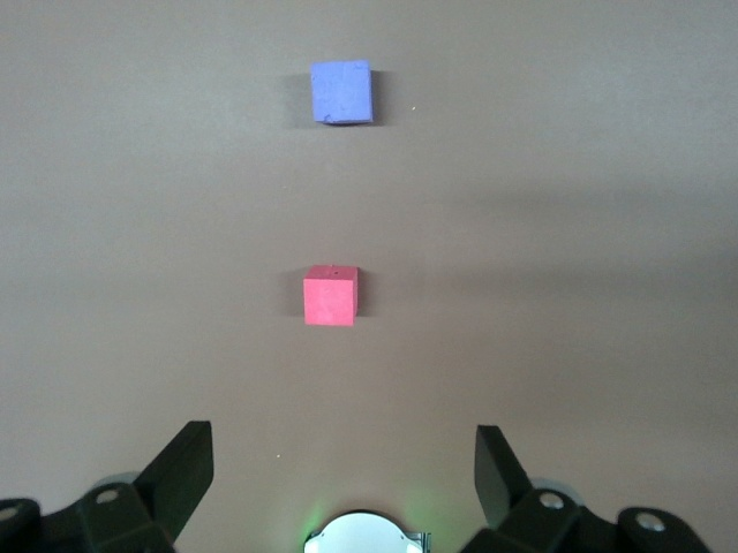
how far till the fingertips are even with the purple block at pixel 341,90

Around 327 mm to go.

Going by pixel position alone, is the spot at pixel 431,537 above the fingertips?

No.

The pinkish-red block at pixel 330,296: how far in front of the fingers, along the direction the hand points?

376 mm or so.

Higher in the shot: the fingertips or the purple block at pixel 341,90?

The purple block at pixel 341,90 is higher in the shot.

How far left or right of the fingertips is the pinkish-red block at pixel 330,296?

Close to 41 mm to the left.

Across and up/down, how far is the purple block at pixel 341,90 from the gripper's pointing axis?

The gripper should go 23 mm to the left and 236 mm up.

